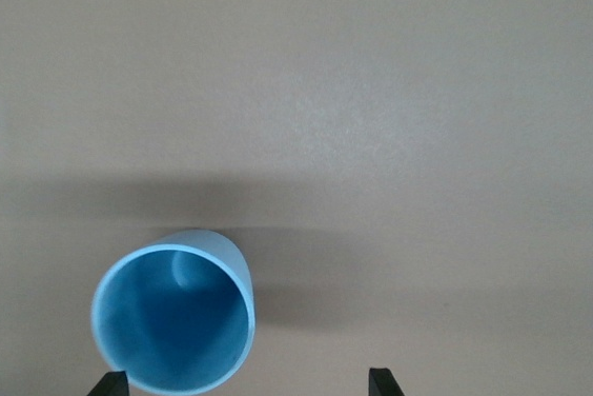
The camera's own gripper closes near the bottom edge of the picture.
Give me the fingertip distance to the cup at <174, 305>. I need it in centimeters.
13.7 centimeters

